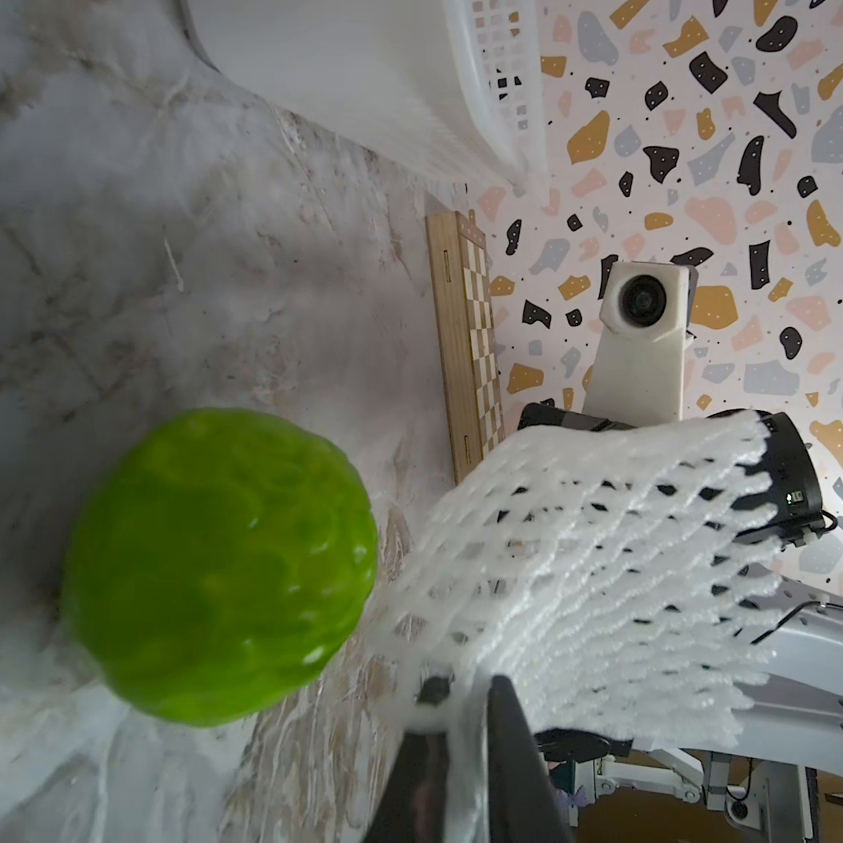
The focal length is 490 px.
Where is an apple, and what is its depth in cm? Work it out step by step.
Position in the image: (214, 567)
Opposite edges: (109, 476), (334, 656)
Span in pixels = √((334 - 109)² + (656 - 476)²) = 288 px
Physical span ≈ 6.4 cm
Depth = focal length × physical span / span in pixels = 490 × 6.4 / 288 = 10.9 cm
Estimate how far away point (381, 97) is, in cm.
17.1
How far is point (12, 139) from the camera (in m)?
0.115
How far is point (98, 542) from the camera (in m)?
0.103
